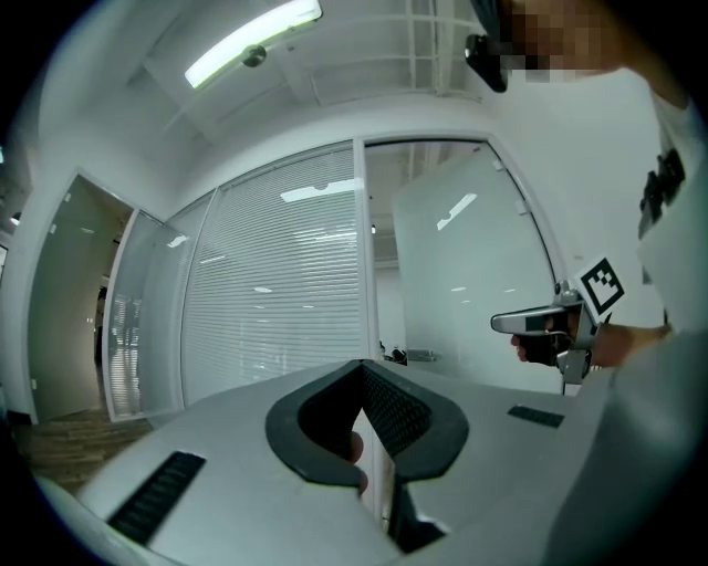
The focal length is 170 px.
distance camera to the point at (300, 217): 78.4 centimeters
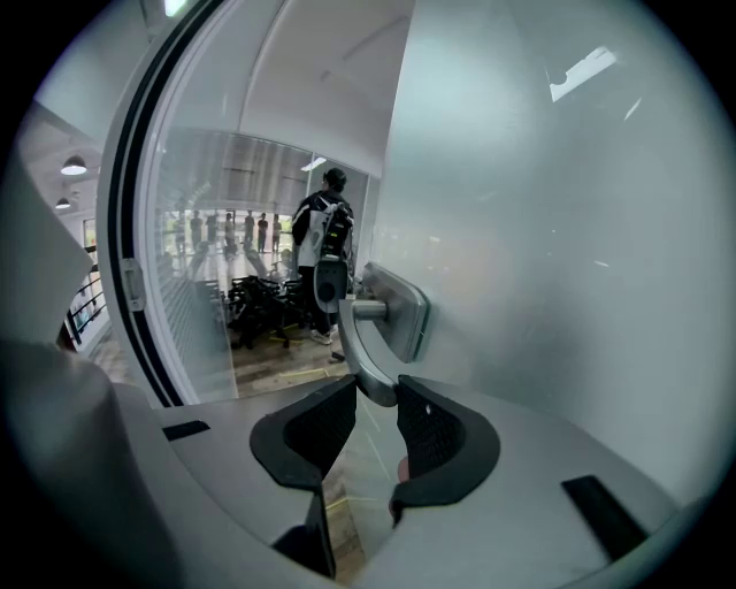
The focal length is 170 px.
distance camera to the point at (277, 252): 238.7 centimeters
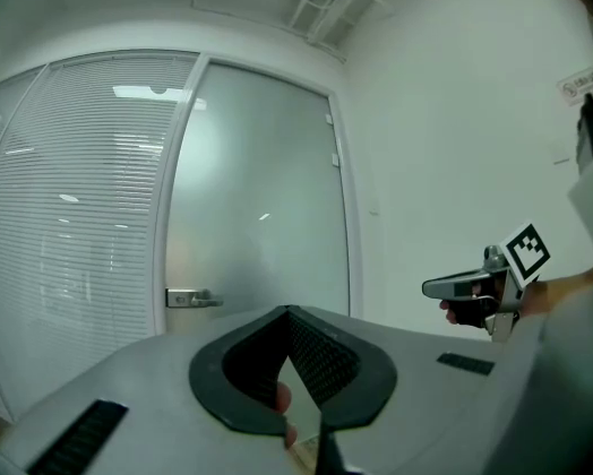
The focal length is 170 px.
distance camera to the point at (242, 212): 66.7 centimeters
